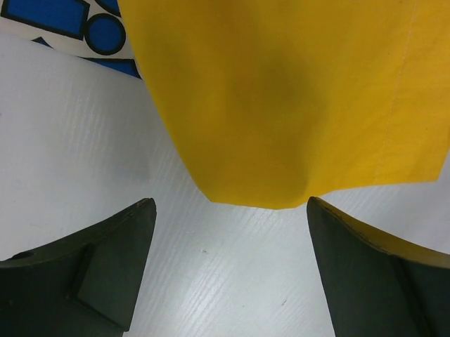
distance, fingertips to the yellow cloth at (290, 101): 6.3 cm.
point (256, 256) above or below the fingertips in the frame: Below.
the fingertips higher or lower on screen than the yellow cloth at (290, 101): Lower.
